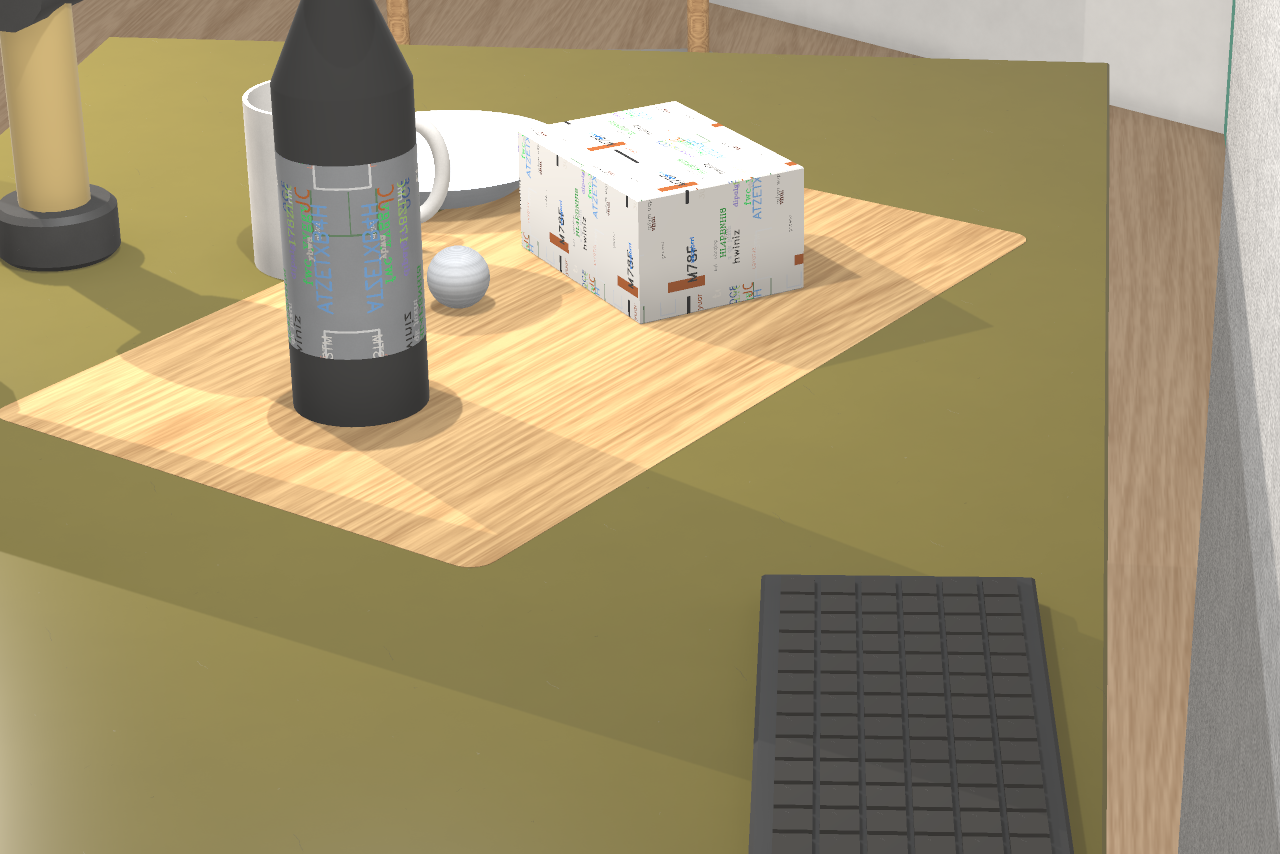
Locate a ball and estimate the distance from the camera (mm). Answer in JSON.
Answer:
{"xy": [458, 277], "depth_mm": 1714}

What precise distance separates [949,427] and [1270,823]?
26.9 centimetres

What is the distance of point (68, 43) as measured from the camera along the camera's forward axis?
177.5cm

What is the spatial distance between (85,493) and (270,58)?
2.572ft

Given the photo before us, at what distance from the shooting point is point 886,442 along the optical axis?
1549 mm

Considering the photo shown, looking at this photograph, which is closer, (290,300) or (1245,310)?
(290,300)

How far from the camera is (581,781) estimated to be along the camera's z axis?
1.23m

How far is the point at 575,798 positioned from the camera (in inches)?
48.07

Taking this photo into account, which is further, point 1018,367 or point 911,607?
point 1018,367

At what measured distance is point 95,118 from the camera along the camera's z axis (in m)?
2.09

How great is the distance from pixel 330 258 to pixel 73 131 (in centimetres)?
33.0

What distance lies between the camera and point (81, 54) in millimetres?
5322

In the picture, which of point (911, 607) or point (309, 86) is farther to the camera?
point (309, 86)

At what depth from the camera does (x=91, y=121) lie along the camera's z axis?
208.7 cm

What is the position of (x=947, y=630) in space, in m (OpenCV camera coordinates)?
(0.140, 0.093, 1.316)

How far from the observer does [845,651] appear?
130.1cm

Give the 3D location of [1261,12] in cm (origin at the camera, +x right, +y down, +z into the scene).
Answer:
(39.8, -26.6, 185.1)

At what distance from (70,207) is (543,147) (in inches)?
11.88
